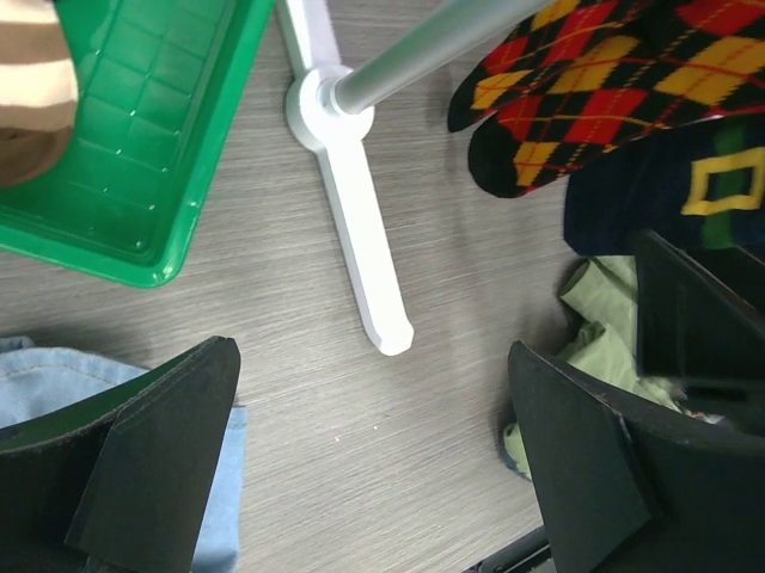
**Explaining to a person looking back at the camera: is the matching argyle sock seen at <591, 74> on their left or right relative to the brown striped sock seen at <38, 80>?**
left

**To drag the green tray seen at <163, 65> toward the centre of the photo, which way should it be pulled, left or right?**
right

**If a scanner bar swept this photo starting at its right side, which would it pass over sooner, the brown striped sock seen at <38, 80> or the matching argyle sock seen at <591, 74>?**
the matching argyle sock

